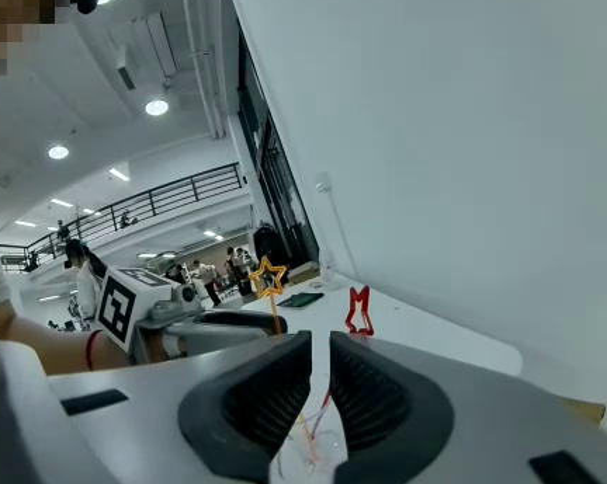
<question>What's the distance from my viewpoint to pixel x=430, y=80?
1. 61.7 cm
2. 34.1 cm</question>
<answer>2</answer>
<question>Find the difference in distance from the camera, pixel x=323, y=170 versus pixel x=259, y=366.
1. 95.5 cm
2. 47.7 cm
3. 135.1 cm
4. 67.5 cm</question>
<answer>1</answer>
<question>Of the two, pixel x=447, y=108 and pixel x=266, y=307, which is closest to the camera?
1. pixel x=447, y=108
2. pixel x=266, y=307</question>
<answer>1</answer>
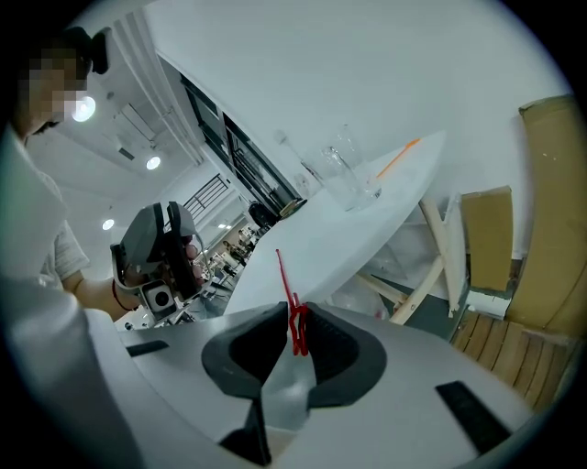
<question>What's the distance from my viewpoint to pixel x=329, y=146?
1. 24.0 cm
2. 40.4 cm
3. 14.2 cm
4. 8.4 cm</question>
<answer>3</answer>
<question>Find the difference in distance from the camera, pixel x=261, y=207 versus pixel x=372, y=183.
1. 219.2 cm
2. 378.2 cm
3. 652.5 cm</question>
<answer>2</answer>
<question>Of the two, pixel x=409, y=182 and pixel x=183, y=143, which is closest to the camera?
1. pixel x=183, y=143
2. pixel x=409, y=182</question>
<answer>2</answer>
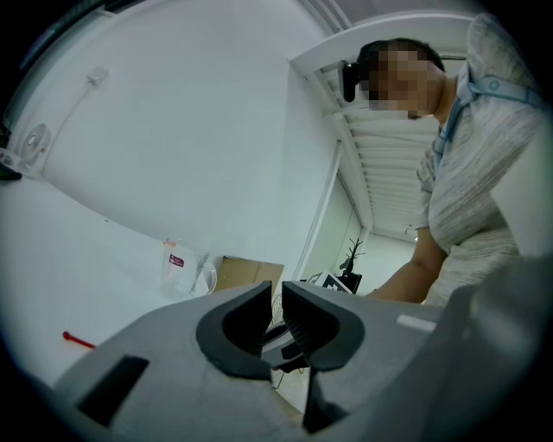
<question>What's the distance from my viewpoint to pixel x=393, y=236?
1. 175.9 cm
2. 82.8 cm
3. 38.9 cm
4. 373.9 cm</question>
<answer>4</answer>
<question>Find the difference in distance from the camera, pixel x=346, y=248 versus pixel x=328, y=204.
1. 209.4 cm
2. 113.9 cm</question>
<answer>2</answer>
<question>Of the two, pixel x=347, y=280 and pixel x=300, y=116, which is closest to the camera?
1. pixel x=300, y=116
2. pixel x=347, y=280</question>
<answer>1</answer>
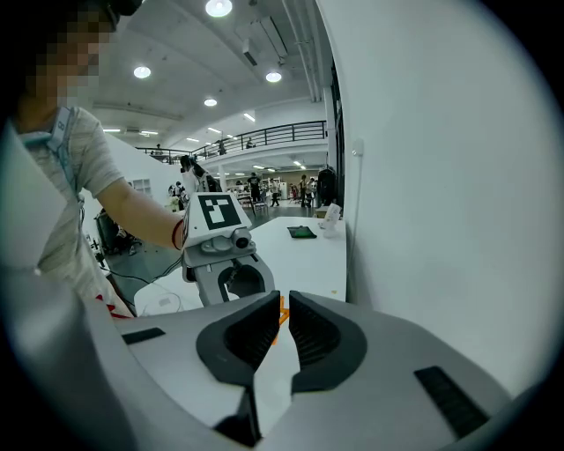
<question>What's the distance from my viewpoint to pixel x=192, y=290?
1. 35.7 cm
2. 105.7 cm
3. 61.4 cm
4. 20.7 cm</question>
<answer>1</answer>
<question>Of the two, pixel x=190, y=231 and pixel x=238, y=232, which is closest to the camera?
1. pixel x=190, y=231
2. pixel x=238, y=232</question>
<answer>1</answer>
